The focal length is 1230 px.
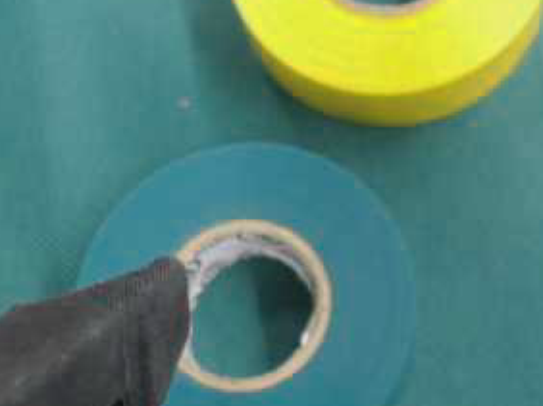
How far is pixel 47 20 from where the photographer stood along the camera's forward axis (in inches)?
12.08

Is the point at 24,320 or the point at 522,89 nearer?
the point at 24,320

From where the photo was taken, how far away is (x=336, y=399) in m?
0.248

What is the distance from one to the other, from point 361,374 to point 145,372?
0.342 feet

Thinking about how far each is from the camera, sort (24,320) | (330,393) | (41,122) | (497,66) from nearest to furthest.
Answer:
(24,320), (330,393), (497,66), (41,122)

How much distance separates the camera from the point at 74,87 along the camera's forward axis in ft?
0.982

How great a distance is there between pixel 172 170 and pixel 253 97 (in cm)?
3.4

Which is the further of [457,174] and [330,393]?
[457,174]

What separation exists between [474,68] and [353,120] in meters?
0.033

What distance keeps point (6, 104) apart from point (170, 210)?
0.192ft

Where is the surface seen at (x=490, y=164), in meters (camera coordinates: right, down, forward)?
(0.050, -0.009, 0.279)

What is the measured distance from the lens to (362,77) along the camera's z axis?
270 millimetres

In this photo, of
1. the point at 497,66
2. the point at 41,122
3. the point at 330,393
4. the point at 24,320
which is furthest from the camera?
the point at 41,122

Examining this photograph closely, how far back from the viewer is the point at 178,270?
16.3cm

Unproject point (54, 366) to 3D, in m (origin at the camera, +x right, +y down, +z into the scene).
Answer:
(-0.021, 0.016, 0.122)

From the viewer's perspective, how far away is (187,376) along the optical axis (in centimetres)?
25.4

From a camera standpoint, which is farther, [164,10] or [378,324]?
[164,10]

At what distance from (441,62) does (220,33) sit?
0.059 metres

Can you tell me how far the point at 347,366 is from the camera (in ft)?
0.818

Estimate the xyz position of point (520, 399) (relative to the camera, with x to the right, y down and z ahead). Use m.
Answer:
(0.054, 0.042, 0.260)

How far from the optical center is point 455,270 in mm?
271

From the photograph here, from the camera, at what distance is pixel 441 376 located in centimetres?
26.4
